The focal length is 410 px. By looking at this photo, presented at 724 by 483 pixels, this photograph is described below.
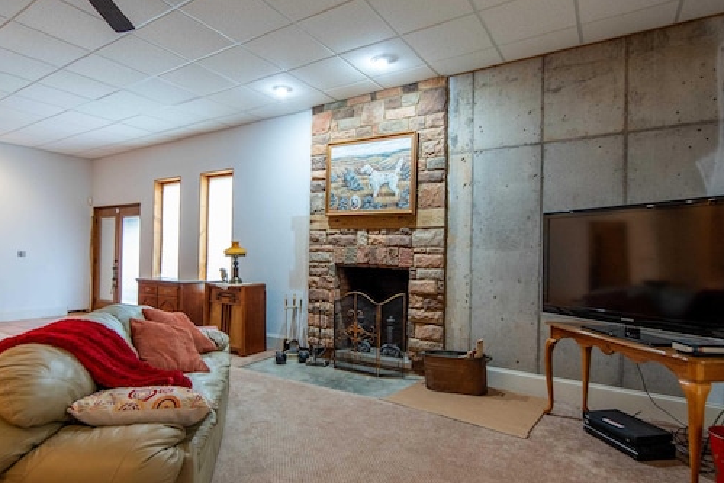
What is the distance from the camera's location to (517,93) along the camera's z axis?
398 centimetres

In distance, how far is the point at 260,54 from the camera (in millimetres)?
3747

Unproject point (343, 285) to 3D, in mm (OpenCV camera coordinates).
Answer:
(-242, 525, 4926)

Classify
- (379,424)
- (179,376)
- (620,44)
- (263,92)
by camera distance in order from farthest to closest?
(263,92), (620,44), (379,424), (179,376)

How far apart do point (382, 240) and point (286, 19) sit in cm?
233

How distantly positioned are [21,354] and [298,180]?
3.89 m

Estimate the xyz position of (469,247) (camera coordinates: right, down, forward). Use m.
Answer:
(1.04, 0.06, 4.16)

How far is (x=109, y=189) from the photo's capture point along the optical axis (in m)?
7.41

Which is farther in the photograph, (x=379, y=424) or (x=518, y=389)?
(x=518, y=389)

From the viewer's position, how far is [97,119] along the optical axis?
214 inches

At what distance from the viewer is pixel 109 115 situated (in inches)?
208

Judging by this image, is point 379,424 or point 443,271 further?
point 443,271

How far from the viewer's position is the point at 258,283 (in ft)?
17.2

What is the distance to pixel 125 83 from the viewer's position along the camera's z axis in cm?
430

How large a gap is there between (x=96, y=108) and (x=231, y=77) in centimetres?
214

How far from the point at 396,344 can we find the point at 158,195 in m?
4.76

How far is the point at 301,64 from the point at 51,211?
6.10 meters

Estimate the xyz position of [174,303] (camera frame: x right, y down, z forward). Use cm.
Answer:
(-260, 86, 552)

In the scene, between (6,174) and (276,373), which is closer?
(276,373)

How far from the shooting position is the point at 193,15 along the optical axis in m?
3.09

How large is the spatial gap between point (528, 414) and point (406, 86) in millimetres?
3351

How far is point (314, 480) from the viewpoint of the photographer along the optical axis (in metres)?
2.21

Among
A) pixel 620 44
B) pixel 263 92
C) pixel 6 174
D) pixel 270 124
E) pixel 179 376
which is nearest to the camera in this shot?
pixel 179 376
